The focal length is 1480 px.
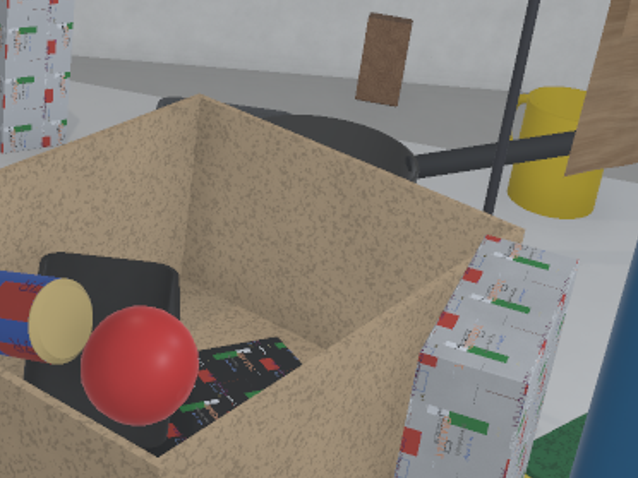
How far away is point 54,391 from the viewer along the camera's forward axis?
957 mm

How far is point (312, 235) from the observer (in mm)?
1164

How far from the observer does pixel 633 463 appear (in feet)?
2.01

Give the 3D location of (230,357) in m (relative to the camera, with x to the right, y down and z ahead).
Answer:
(-0.066, 0.089, 1.110)

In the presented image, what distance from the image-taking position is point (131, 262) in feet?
3.52

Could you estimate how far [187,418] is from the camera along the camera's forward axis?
103.2 cm

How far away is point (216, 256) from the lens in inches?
48.47

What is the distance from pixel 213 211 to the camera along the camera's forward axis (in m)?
1.22

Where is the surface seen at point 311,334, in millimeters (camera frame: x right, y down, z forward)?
(-6, 78, 1198)

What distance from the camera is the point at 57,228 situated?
109.5cm

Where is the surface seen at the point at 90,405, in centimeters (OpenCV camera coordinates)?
(-15.0, 10.9, 96.4)

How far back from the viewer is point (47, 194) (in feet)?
3.51
